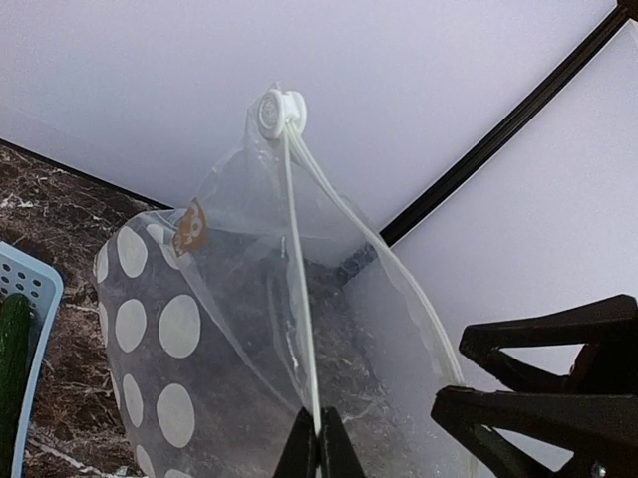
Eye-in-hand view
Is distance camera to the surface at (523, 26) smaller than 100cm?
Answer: Yes
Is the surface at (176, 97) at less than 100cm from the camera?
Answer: Yes
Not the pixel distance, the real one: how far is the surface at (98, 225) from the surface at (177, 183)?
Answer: 15.4cm
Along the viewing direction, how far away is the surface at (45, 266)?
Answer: 20.9cm
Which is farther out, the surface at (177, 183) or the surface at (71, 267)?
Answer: The surface at (177, 183)
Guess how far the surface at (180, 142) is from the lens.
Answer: 45.1cm
